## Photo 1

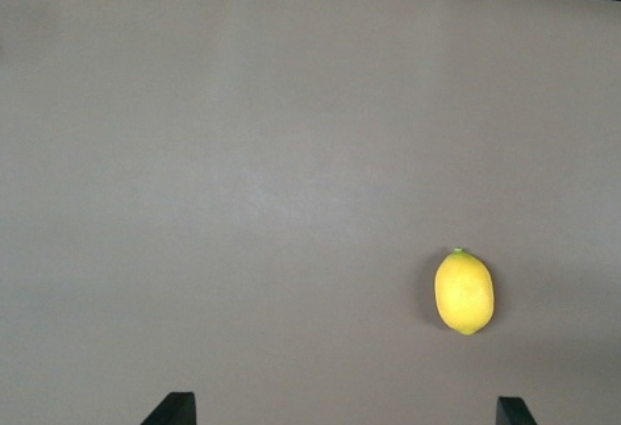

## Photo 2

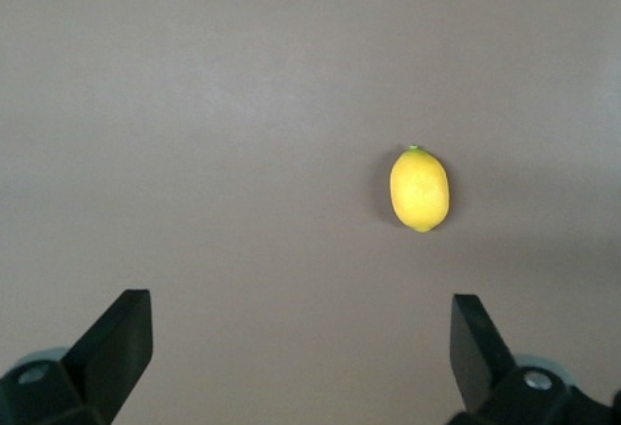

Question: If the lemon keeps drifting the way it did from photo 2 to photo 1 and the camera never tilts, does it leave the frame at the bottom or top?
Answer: bottom

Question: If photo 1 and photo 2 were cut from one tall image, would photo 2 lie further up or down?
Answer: down

